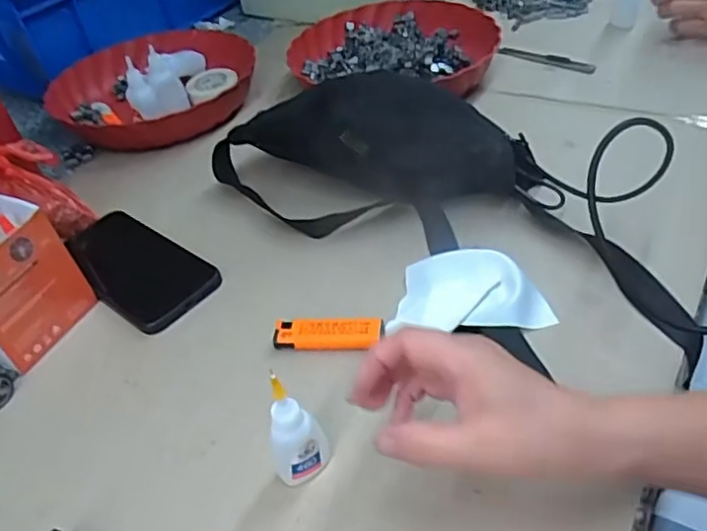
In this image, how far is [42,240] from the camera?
1.556 feet

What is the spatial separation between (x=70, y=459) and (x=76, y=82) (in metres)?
0.542

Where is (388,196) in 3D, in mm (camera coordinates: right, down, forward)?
(32, -63, 577)

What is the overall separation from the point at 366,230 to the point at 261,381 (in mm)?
184

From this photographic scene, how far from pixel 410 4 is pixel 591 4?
258 millimetres

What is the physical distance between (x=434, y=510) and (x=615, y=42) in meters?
0.633

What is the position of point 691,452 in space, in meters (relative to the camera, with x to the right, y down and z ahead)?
(0.166, 0.092, 0.301)

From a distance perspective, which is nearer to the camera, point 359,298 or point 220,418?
point 220,418

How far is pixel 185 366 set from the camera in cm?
47.1

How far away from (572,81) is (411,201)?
28.2cm

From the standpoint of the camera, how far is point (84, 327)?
0.515 m

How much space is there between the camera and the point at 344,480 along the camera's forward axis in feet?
1.228

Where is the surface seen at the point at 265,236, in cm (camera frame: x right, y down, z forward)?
(-8.3, -2.7, 59.5)

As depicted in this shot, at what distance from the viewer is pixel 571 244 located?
499 millimetres

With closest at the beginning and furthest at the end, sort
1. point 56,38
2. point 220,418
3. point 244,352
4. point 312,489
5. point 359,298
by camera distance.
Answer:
point 312,489
point 220,418
point 244,352
point 359,298
point 56,38

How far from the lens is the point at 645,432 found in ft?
0.993

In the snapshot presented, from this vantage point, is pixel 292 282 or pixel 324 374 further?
pixel 292 282

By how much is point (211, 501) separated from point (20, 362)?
204 millimetres

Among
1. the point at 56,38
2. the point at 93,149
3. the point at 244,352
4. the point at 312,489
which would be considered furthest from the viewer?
the point at 56,38

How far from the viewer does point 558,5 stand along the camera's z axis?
856 mm

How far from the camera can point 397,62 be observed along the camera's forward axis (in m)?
0.714

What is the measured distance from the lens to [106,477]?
40.4 centimetres

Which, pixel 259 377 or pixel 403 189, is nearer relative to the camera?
pixel 259 377
